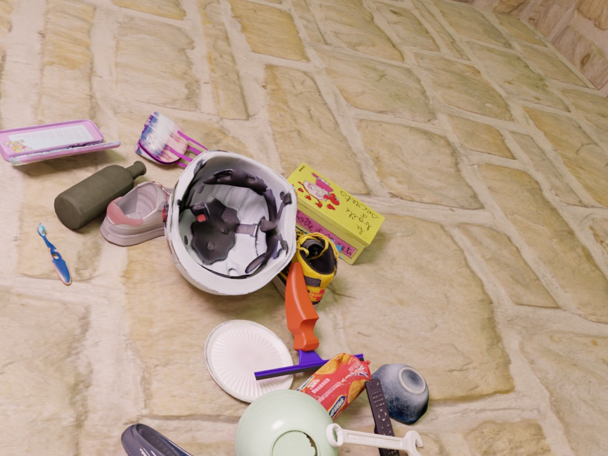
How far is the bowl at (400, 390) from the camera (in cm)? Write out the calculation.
Edge pixels: (386, 364), (413, 423)
Real span parallel to the image plane ~ 11.3 cm
Span in the image = sqrt((413 - 386)**2 + (423 - 364)**2) = 65 px
Focal length ~ 580 px
Depth = focal length * real span / span in the image = 580 * 11.3 / 65 = 100.8 cm
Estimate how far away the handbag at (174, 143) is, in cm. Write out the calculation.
Edge pixels: (146, 120), (206, 150)
Real span parallel to the image plane ~ 14.5 cm
Span in the image = sqrt((206 - 146)**2 + (150 - 120)**2) = 67 px
Depth = focal length * real span / span in the image = 580 * 14.5 / 67 = 125.5 cm
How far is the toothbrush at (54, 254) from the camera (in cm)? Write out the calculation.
Edge pixels: (40, 222), (69, 285)
Real span parallel to the image plane ~ 11.7 cm
Span in the image = sqrt((69 - 40)**2 + (285 - 222)**2) = 69 px
Depth = focal length * real span / span in the image = 580 * 11.7 / 69 = 98.3 cm
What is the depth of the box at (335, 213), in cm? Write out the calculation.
Edge pixels: (286, 178), (373, 238)
Real span parallel to the image plane ~ 22.6 cm
Span in the image = sqrt((373 - 286)**2 + (238 - 178)**2) = 106 px
Depth = focal length * real span / span in the image = 580 * 22.6 / 106 = 123.7 cm
